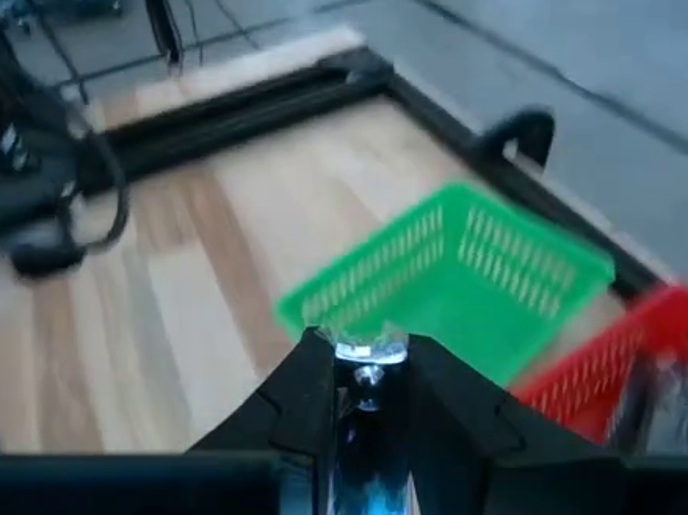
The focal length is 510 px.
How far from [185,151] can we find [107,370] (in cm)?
22.0

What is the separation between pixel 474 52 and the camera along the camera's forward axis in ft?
7.483

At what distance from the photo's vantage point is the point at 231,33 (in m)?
2.503

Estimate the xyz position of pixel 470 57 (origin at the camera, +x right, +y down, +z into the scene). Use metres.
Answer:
(0.548, -0.871, 2.249)

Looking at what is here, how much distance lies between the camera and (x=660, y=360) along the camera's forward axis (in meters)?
0.270

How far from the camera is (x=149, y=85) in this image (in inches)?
22.26

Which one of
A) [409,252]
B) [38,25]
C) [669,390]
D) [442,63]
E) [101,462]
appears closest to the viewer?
[101,462]

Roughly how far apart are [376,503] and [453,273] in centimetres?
26.8

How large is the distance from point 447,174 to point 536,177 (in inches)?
2.70

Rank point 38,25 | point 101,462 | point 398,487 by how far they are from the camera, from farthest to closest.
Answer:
point 38,25 > point 398,487 > point 101,462

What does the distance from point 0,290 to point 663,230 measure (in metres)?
1.630

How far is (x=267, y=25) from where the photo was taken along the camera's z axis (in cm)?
254.2

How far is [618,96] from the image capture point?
1.997 meters

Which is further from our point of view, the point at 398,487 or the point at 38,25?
the point at 38,25

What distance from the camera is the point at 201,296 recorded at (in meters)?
0.355

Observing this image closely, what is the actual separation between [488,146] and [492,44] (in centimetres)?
216.2

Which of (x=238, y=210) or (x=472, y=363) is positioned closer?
(x=472, y=363)

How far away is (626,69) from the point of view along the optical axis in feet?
6.978

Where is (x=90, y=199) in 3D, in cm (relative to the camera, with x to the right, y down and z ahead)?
(-22.2, -5.1, 43.4)

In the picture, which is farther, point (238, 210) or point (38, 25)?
point (38, 25)

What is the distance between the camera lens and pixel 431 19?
2536 mm

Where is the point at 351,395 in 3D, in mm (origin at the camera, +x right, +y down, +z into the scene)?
(1, 25, 92)

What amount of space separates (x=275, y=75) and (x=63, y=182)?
1.148ft
